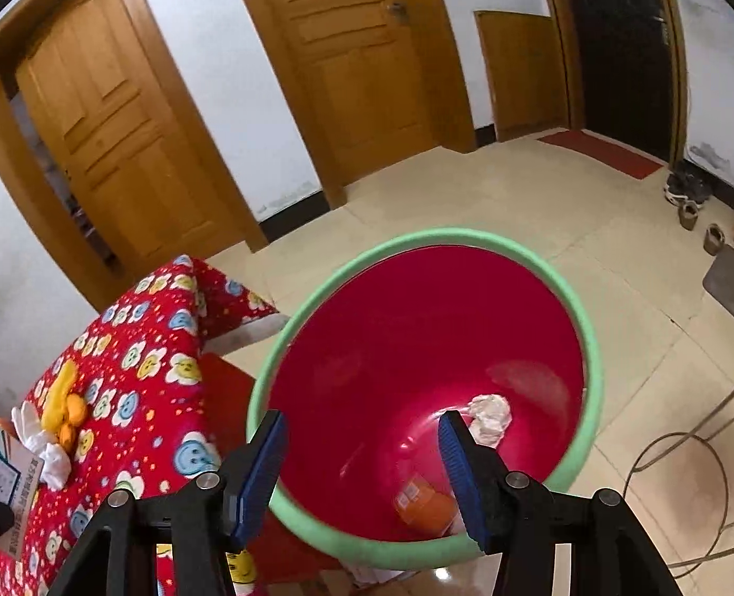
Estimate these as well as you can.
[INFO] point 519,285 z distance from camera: 23.0 centimetres
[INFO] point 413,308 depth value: 30.8 centimetres
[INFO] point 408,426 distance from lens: 38.6 centimetres
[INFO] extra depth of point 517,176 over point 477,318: 112.7 centimetres
